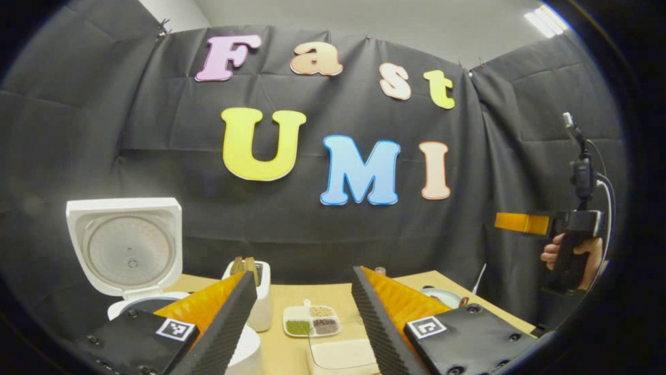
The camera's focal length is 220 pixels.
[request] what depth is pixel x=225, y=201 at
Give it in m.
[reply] Roughly 0.855 m from the viewpoint.
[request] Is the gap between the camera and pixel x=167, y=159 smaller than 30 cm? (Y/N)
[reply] N
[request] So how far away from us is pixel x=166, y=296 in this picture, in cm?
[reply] I'd estimate 36.9 cm.
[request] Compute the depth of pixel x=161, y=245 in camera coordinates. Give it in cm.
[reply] It's about 36.5 cm away.
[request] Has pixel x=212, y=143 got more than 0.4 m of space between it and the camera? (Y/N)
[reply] Y
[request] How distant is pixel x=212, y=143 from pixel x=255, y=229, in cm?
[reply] About 47.6 cm, straight-line.
